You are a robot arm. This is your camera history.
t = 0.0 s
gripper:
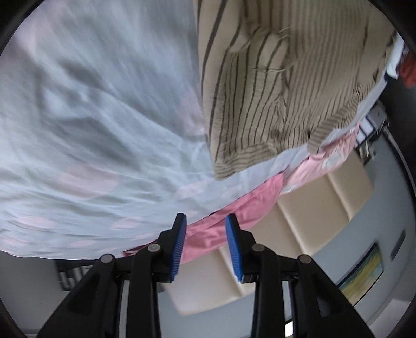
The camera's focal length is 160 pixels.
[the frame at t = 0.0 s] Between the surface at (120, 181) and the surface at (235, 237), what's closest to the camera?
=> The surface at (235, 237), it seems.
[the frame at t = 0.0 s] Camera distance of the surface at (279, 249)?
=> 30.6 inches or so.
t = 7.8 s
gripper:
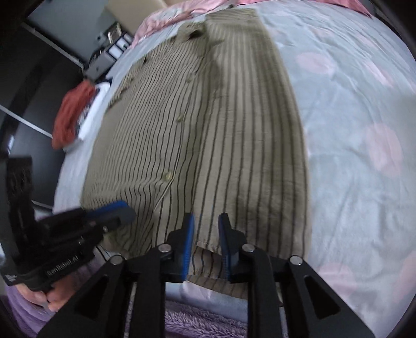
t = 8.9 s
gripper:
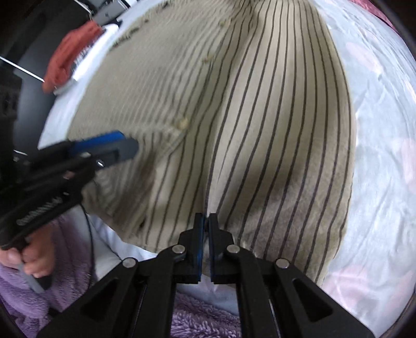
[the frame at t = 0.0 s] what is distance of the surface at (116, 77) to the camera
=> About 3.4 inches.
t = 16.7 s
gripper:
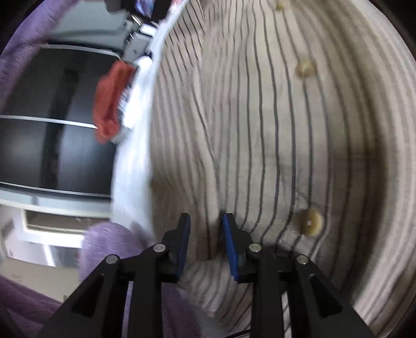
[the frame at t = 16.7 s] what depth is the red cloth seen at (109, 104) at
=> Close to 16.5 inches.
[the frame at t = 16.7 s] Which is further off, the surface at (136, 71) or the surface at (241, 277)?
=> It's the surface at (136, 71).
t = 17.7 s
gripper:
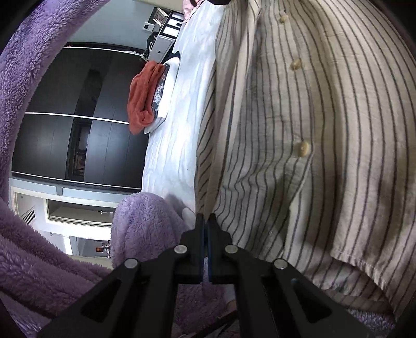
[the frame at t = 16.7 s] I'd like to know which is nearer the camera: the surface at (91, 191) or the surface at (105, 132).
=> The surface at (105, 132), by the look of it.
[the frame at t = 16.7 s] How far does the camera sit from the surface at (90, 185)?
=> I'd say 51.9 inches.
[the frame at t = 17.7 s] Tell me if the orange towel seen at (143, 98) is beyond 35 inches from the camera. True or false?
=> False.
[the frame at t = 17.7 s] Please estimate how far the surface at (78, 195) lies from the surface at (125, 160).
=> About 26.9 inches, straight-line.
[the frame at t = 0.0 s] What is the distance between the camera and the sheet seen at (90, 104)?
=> Somewhere near 3.6 inches.
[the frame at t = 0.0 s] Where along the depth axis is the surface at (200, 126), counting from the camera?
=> Roughly 7.0 inches.
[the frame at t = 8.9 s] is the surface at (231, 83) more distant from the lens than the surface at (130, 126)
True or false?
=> False.
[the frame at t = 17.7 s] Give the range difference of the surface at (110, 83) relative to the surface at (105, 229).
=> That's about -36.6 inches.
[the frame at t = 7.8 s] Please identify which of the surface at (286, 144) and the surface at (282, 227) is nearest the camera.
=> Pretty sure it's the surface at (282, 227).
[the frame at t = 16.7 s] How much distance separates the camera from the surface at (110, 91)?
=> Estimated at 16.3 inches.
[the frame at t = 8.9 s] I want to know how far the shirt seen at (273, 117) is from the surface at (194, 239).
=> About 4.6 inches, straight-line.
